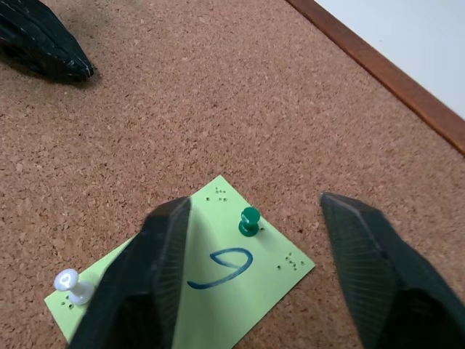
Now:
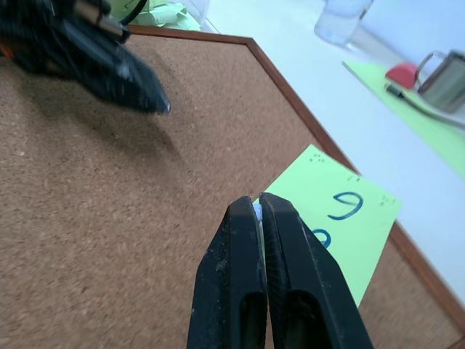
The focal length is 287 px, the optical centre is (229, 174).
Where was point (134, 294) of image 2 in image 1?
[36, 263]
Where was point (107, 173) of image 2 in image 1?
[15, 118]
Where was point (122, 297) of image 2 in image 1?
[17, 269]
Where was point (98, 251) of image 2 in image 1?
out of view
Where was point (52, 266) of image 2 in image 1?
out of view
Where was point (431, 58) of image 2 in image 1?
out of view
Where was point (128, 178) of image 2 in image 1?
[43, 119]
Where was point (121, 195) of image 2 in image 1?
[31, 140]
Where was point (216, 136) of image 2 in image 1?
[167, 47]
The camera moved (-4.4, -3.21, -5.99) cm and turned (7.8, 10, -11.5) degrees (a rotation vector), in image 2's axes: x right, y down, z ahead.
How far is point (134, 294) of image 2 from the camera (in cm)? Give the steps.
Match in image 1: (36, 263)
Lens distortion: small
Corrected for the turn = (36, 263) rotated by (-7.8, -10, 11.5) degrees = (-82, 271)
Parallax in x = -82 - 134 = -216 px
Pixels from centre = -82 - 229 = -311 px
Depth = (focal length * move right - pixels from centre * move ahead) / parallax = (287 * (-4.4) - (-311) * (-5.99)) / (-216) = (-1262.8 - 1862.89) / (-216) = -3125.69 / (-216) = 14.5 cm
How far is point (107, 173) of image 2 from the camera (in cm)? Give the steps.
Match in image 1: (15, 118)
Lens distortion: small
Corrected for the turn = (15, 118) rotated by (-7.8, -10, 11.5) degrees = (-52, 100)
Parallax in x = -52 - 107 = -159 px
Pixels from centre = -52 - 229 = -281 px
Depth = (focal length * move right - pixels from centre * move ahead) / parallax = (287 * (-4.4) - (-281) * (-5.99)) / (-159) = (-1262.8 - 1683.19) / (-159) = -2945.99 / (-159) = 18.5 cm
